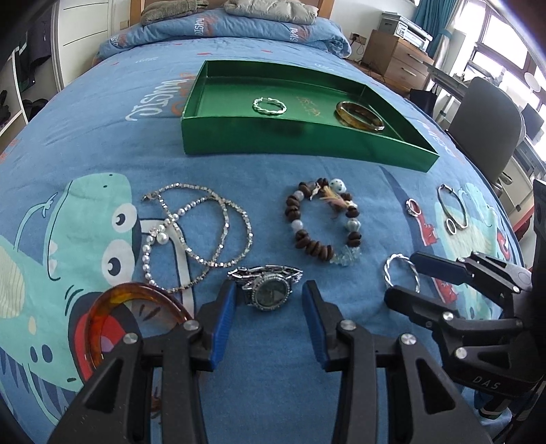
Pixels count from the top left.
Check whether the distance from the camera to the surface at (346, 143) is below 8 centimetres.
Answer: no
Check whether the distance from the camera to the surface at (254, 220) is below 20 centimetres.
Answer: yes
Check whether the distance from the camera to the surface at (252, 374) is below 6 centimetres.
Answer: no
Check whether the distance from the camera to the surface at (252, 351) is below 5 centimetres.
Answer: no
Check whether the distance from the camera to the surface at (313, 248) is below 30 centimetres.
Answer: yes
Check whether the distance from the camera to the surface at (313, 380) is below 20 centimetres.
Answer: yes
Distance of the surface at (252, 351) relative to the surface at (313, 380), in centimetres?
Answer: 3.9
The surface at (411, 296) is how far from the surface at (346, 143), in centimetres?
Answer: 14.0
